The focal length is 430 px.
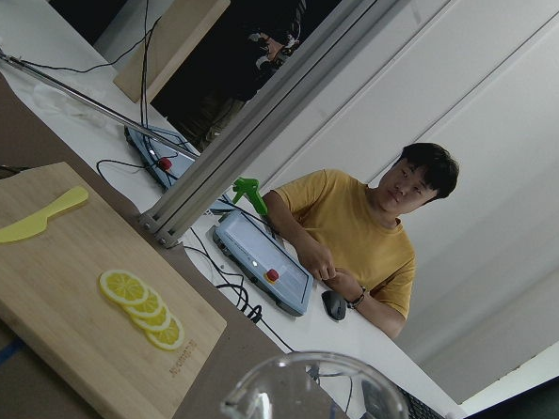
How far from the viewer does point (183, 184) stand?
0.633 meters

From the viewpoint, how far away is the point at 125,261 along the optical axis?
0.558 m

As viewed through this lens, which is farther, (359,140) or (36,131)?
(359,140)

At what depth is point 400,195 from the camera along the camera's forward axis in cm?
144.8

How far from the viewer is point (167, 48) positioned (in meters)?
1.210

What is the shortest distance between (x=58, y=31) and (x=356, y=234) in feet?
3.607

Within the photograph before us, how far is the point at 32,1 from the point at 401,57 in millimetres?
1738

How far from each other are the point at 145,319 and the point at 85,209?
0.579 feet

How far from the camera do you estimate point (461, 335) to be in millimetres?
2384

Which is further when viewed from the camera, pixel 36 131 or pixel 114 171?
pixel 114 171

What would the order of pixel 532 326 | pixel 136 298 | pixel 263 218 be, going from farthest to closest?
1. pixel 532 326
2. pixel 263 218
3. pixel 136 298

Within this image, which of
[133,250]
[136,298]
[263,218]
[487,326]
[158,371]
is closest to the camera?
[158,371]

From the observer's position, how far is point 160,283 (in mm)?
578

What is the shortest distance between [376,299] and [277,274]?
2.034ft

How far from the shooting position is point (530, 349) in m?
2.013

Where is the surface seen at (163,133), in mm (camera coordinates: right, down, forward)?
(-317, -207, 1185)

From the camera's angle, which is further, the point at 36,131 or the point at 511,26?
the point at 511,26

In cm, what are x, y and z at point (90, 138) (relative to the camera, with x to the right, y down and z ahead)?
(-41.0, -15.5, 94.2)

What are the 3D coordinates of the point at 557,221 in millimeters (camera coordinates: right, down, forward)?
(1551, 66, 2435)

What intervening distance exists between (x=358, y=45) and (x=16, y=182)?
44.8 centimetres

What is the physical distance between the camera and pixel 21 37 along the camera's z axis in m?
1.035

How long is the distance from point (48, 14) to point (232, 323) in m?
1.124

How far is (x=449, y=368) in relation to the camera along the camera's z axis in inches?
89.83
